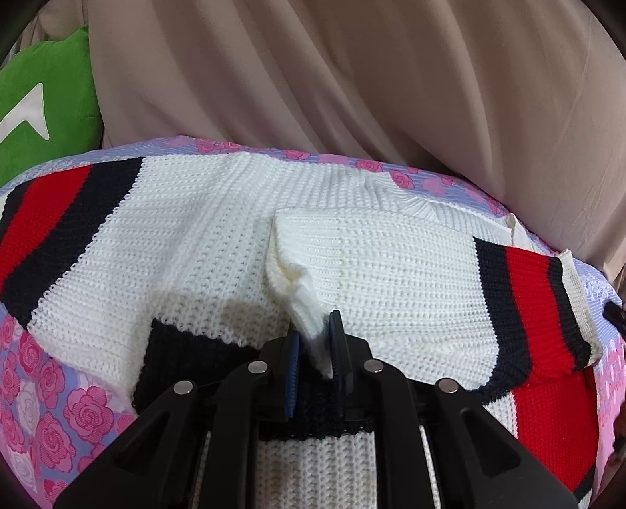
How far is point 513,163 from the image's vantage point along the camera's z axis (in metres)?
0.21

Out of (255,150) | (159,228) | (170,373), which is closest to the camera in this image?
(170,373)

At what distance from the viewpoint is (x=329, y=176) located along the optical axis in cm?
19.4

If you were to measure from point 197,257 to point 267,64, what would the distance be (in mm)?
231

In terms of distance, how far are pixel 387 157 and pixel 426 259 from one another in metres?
0.20

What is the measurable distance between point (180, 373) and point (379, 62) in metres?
0.30

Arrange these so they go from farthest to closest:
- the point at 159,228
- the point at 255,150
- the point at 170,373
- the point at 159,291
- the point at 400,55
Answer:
1. the point at 255,150
2. the point at 400,55
3. the point at 159,228
4. the point at 159,291
5. the point at 170,373

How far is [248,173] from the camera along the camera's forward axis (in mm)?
166

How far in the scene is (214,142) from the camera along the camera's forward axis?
0.27m

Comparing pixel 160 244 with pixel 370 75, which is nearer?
pixel 160 244

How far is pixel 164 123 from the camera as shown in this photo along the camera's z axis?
264 mm

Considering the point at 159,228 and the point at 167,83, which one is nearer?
the point at 159,228

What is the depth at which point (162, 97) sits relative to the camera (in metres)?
0.23

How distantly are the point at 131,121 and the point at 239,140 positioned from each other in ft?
0.61

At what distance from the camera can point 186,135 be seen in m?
0.28

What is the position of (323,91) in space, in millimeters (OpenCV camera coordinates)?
(12, -185, 235)

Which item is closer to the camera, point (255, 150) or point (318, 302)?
point (318, 302)

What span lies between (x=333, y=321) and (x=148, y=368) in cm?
9.2

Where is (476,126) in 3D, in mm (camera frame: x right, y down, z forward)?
(179, -141, 197)

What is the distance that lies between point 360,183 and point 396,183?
8.1cm

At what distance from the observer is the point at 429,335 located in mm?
130

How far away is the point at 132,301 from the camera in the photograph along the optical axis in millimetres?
105

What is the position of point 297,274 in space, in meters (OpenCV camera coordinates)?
(-0.008, 0.010, 0.120)
